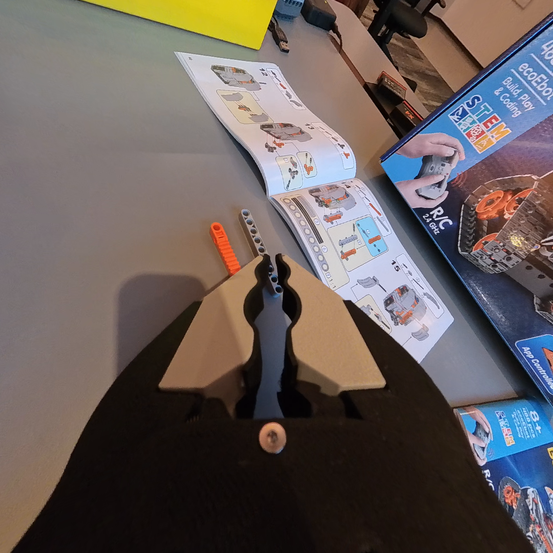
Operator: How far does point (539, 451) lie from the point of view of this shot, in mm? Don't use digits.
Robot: two hundred four millimetres
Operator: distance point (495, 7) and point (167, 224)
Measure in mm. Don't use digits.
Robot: eight thousand two hundred twenty-six millimetres
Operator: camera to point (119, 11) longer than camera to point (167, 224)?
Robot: yes
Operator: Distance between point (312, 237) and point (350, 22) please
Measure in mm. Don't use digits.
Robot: five hundred ninety-two millimetres
